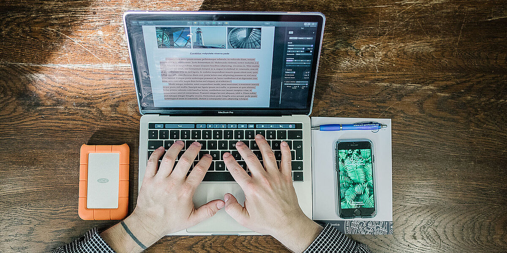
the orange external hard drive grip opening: 3.4 inches
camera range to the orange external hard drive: 29.8 inches
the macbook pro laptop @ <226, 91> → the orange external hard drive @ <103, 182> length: 10.7 inches
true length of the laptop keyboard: 10.7 inches
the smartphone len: 5.5 inches
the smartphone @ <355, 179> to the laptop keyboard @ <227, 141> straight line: 9.5 inches
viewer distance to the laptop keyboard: 29.8 inches
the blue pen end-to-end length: 5.4 inches
